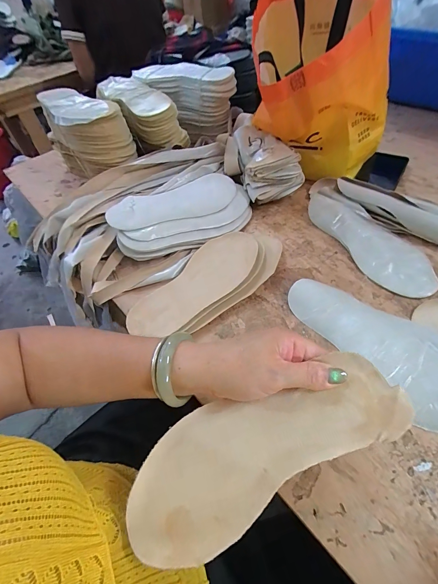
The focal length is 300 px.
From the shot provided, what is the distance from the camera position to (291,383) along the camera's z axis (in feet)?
0.791

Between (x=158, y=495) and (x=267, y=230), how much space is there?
421 mm

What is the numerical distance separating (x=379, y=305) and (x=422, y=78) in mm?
648

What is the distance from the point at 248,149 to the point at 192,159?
0.114 metres

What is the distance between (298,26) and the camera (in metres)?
0.563

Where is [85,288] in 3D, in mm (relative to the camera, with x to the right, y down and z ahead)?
(-220, -6, 495)

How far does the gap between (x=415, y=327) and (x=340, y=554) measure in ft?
0.877

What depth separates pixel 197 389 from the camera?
0.267 meters

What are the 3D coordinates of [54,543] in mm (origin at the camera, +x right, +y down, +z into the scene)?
(-103, 158, 185)

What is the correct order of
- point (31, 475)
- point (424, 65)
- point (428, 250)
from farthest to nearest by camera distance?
point (424, 65) → point (428, 250) → point (31, 475)

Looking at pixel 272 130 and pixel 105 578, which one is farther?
pixel 272 130

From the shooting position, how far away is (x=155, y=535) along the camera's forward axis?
237 mm

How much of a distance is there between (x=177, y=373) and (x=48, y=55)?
1.892m

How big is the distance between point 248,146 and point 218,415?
48.1 cm

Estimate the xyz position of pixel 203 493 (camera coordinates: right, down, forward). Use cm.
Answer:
(-1.3, 16.7, 24.3)

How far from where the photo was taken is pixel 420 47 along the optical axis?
63.1cm

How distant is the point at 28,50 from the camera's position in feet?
4.932

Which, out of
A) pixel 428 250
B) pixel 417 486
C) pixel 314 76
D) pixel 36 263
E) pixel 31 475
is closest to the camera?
pixel 31 475

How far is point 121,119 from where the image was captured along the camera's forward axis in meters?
0.559

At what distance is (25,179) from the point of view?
2.414 ft

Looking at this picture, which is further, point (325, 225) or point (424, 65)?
point (424, 65)

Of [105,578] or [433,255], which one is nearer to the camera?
[105,578]

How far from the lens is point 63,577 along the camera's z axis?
17.8 cm
